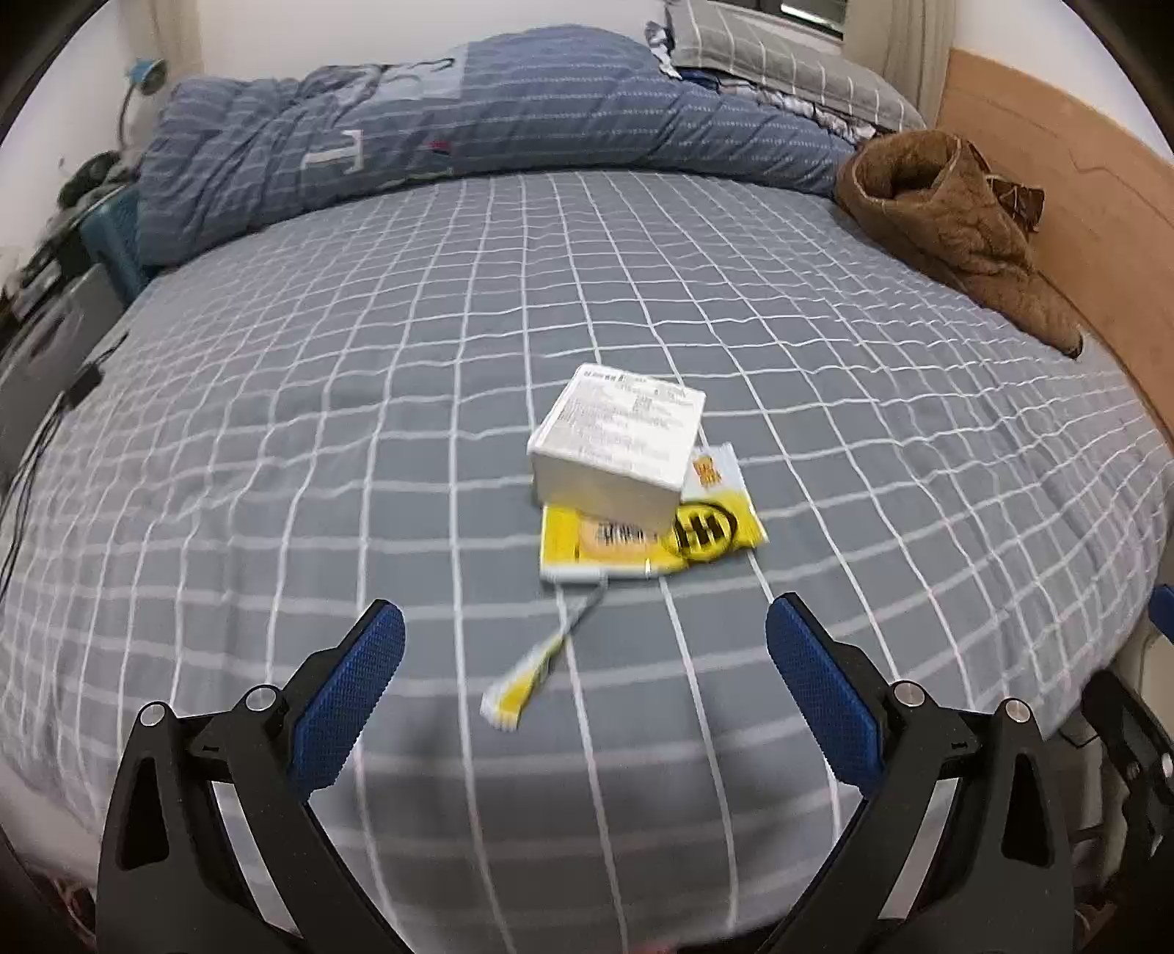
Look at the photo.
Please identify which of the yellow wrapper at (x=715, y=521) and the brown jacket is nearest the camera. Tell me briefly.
It looks like the yellow wrapper is nearer.

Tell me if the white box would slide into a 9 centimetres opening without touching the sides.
Yes

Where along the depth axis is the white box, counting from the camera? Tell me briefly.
I'd say 20.0 centimetres.

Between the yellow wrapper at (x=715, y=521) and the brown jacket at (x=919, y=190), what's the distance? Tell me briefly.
approx 70.2 centimetres

